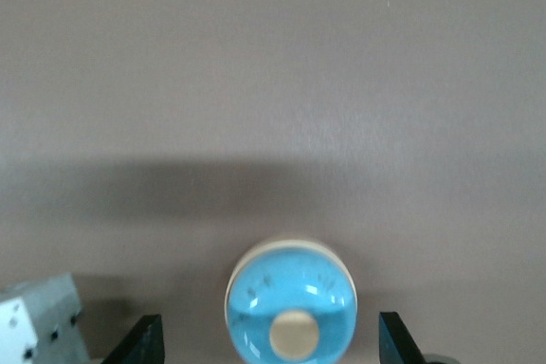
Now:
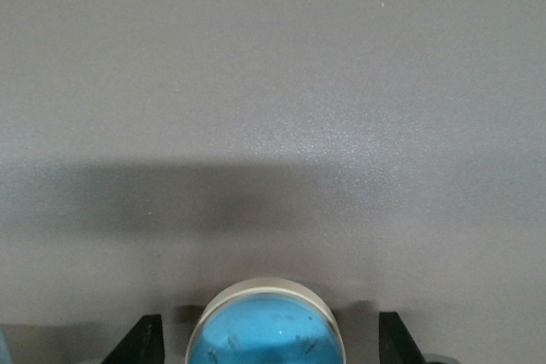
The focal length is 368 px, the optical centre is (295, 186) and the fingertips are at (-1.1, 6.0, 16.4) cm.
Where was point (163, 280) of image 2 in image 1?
[193, 256]
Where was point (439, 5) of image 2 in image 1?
[438, 3]
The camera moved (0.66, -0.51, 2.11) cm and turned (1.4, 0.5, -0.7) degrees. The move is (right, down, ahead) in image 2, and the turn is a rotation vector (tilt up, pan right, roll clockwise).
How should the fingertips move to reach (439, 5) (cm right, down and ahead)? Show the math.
In image 1: (438, 3)
Lens distortion: small
With the camera's turn undone = (438, 3) rotated by (-1.4, -0.5, 0.7) degrees = (435, 16)
Parallax in y = 16 - 5 = 11 px
Pixels from centre = 16 - 186 = -170 px
Depth = (focal length × move down - pixels from centre × move ahead) / parallax = (368 × (-0.51) - (-170) × 2.11) / 11 = (-187.68 - (-358.7)) / 11 = 171.02 / 11 = 15.5 cm
Right of the camera = (x - centre x) × depth / focal length = (439 - 295) × 15.5 / 368 = 6.1 cm
Down from the camera = (y - centre y) × depth / focal length = (5 - 186) × 15.5 / 368 = -7.6 cm
Offset = (right, down, depth) - fingertips = (6.1, -7.6, 15.5) - (-1.1, 6.0, 16.4) = (7.2, -13.6, -0.9) cm
Between the fingers? no
